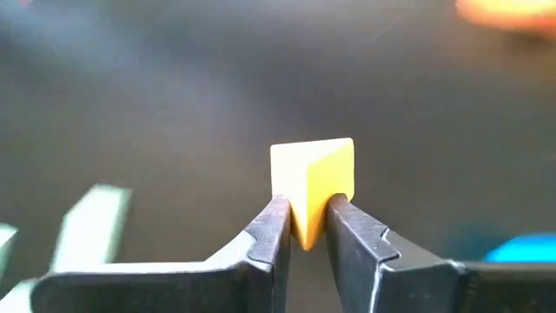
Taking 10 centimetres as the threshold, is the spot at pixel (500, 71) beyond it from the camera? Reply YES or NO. YES.
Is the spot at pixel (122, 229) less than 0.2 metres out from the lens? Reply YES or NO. NO.
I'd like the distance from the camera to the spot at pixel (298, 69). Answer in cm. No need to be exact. Looks like 25 centimetres.
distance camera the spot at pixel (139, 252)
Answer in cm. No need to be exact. Its depth is about 25 centimetres.
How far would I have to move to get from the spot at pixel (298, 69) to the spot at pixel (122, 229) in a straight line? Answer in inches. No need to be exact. About 8 inches.
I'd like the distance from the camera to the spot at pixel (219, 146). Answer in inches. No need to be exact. That's 10 inches.
